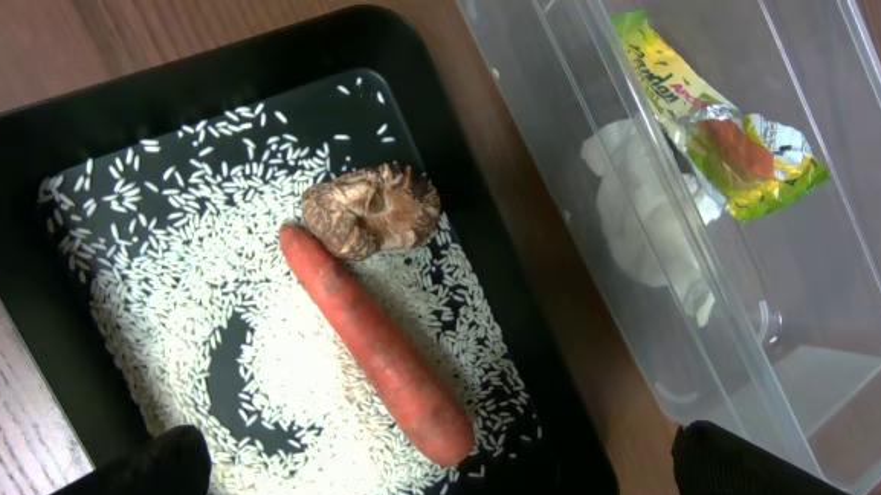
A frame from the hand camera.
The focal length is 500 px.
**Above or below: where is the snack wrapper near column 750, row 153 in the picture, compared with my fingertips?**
The snack wrapper near column 750, row 153 appears above the fingertips in the picture.

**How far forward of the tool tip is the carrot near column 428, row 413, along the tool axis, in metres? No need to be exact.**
Around 0.10 metres to go.

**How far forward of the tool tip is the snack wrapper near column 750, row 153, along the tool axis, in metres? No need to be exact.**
Around 0.16 metres to go.

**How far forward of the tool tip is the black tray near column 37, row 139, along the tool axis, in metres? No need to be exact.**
Around 0.12 metres to go.

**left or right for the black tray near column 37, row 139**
From what I can see, left.

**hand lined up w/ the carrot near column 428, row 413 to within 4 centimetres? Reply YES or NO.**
NO.

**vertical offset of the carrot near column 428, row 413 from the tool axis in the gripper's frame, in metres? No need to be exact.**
The gripper's vertical error to the carrot near column 428, row 413, expressed in its own frame, is 0.08 metres down.

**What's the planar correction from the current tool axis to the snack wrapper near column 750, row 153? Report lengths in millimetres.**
It's 144 millimetres to the right and 23 millimetres up in the gripper's frame.

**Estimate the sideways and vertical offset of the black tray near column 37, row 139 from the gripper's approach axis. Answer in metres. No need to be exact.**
Aligning the claw with the black tray near column 37, row 139 in the end effector's frame takes 0.16 metres to the left and 0.04 metres up.

